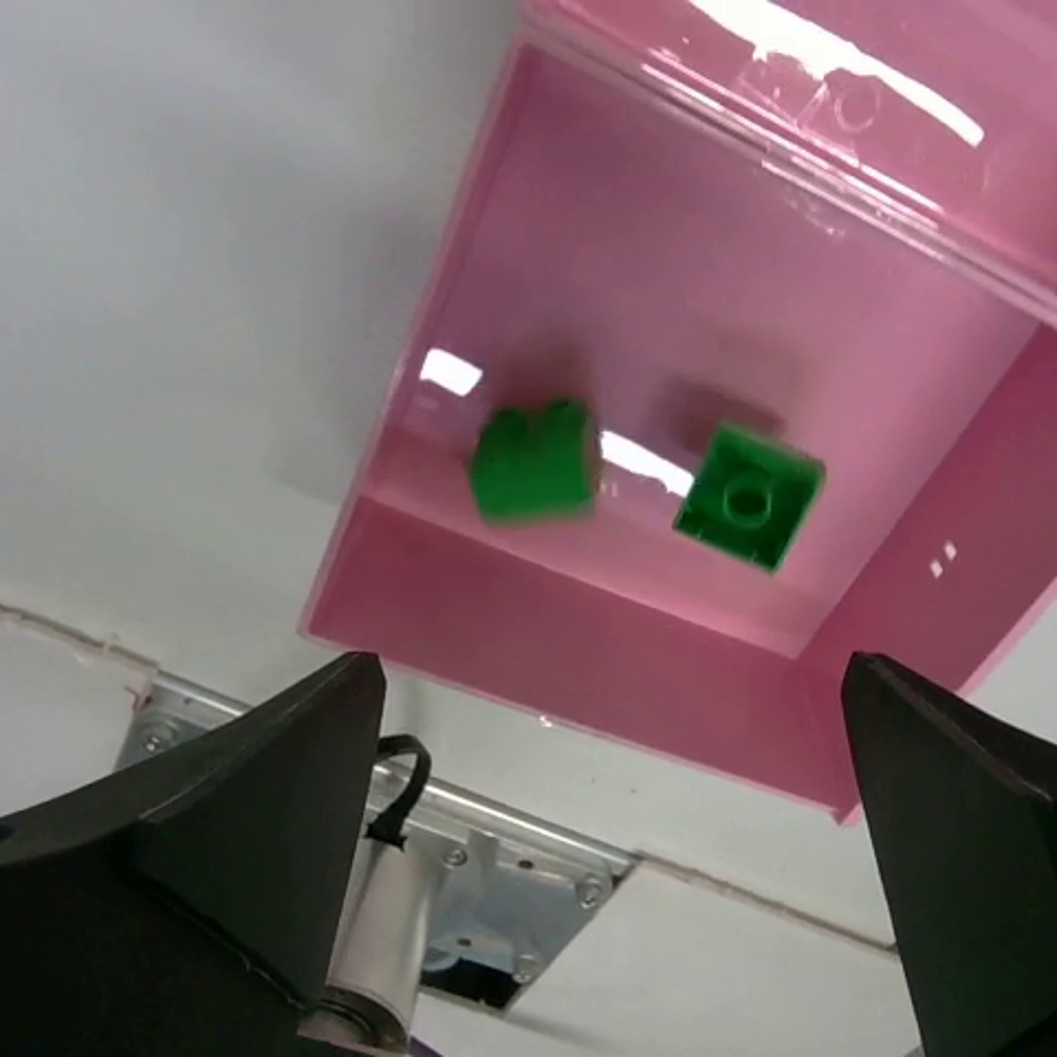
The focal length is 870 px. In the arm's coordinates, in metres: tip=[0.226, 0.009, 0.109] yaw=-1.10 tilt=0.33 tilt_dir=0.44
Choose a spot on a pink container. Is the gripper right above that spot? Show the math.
Pink container: at (780, 166)
Where the gripper would land: (610, 397)
Offset right in the picture ≈ 0.034 m
Offset up in the picture ≈ 0.073 m
Picture right, in the arm's axes = (cos(yaw), sin(yaw)) = (cos(-1.10), sin(-1.10)) = (0.454, -0.891)
Picture up, in the arm's axes = (-sin(yaw), cos(yaw)) = (0.891, 0.454)
Move = offset right × picture right + offset up × picture up = 0.034 × (0.454, -0.891) + 0.073 × (0.891, 0.454) = (0.080, 0.003) m
Goal = tip + move = (0.226, 0.009) + (0.080, 0.003) = (0.306, 0.012) m
Distance to move = √(0.080² + 0.003²) = 0.080 m
Lined up (within 0.02 m)? 0.080 ≥ 0.02, so no
